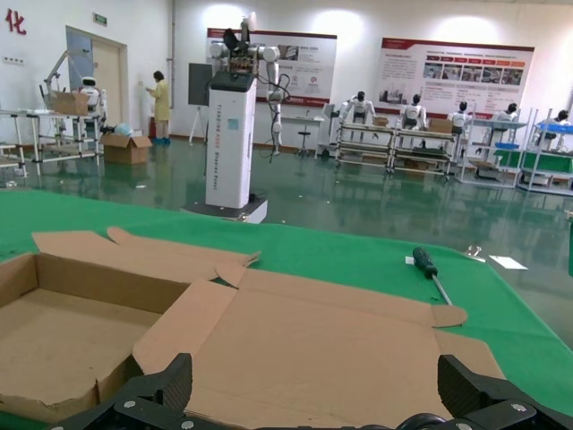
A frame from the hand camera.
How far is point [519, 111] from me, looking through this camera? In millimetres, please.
6020 mm

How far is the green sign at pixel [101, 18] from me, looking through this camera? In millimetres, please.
5430 mm

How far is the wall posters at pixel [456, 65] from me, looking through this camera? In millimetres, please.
6024 mm

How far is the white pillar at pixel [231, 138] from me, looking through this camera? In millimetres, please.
2460 mm

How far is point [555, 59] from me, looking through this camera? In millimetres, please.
5820 mm

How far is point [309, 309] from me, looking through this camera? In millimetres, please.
406 mm

